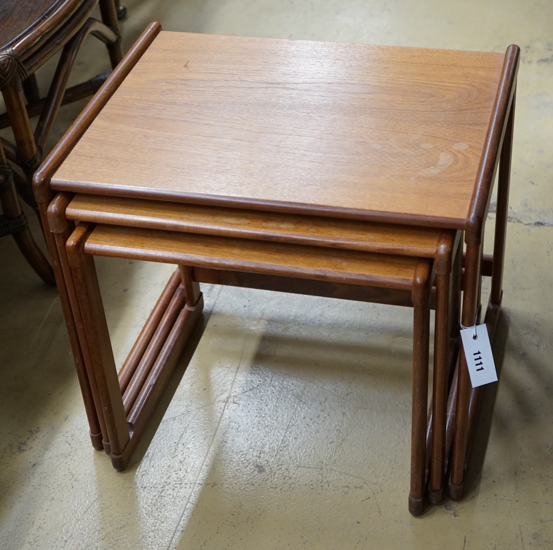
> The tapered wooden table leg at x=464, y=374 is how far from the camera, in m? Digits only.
1.46
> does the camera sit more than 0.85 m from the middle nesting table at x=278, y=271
yes
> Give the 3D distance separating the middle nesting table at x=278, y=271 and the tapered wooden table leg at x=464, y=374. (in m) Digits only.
0.29
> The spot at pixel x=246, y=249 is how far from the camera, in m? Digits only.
1.38
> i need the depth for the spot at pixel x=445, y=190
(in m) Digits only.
1.34
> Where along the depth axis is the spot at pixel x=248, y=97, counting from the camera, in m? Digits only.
1.52
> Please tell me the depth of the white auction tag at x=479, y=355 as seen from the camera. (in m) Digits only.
1.41
